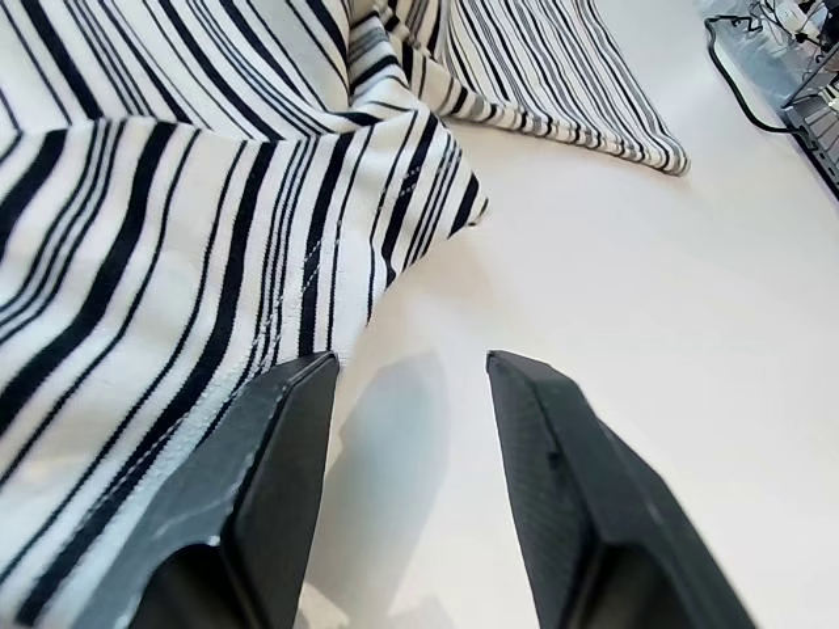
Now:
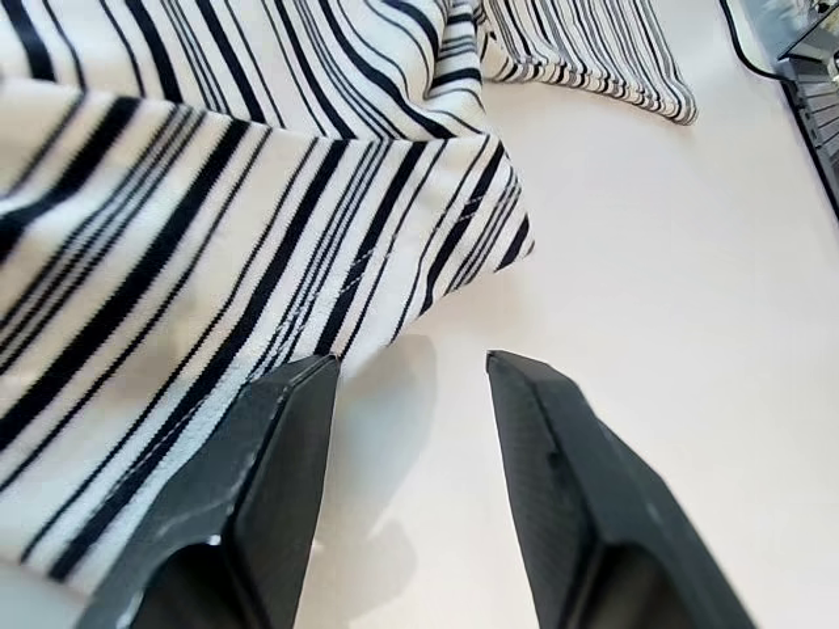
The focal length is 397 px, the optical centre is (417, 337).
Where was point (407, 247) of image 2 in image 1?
moved
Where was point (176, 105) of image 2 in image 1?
moved
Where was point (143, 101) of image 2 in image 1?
moved
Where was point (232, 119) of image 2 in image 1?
moved
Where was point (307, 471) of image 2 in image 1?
on the gripper
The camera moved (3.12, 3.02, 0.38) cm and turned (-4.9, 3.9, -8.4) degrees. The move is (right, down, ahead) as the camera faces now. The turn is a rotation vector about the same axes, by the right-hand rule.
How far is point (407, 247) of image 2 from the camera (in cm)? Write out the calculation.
Same point in image 1: it moved, so can't triangulate
Estimated depth: about 11.6 cm
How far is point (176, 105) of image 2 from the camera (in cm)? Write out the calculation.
Same point in image 1: it moved, so can't triangulate
Estimated depth: about 8.3 cm
